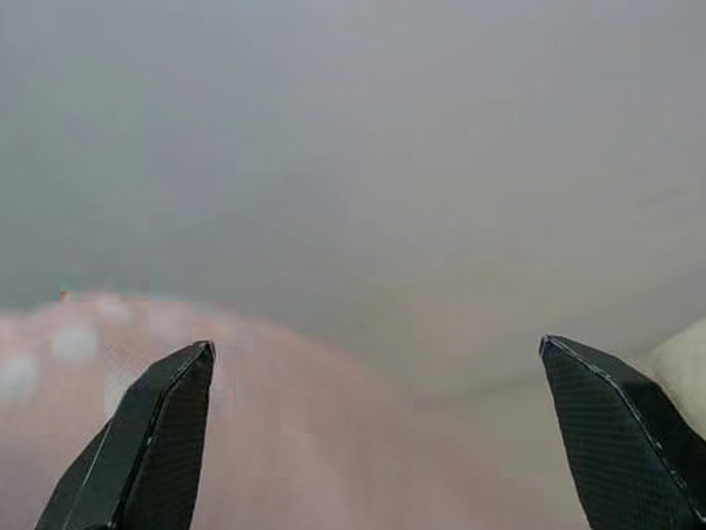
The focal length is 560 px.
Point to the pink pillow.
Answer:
[299,501]

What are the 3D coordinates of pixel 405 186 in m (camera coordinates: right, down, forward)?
(0.081, -0.123, 0.878)

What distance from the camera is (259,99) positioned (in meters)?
0.857

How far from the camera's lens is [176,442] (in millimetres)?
87

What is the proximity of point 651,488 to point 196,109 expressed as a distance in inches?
34.79

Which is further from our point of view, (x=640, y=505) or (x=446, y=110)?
(x=446, y=110)

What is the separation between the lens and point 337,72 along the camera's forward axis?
0.841 meters

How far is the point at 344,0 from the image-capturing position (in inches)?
32.20

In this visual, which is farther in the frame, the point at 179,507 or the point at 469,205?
the point at 469,205

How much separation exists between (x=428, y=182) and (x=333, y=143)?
0.522ft

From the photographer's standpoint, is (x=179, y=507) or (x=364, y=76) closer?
(x=179, y=507)

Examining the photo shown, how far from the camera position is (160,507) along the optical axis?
3.08 inches

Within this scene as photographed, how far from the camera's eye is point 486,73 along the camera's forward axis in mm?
836

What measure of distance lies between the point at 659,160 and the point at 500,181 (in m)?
0.234

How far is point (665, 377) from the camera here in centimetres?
79.2

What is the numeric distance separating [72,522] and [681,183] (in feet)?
3.164

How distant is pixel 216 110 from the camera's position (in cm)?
86.4

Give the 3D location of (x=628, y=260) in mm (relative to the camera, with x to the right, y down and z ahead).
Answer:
(427, -6, 886)
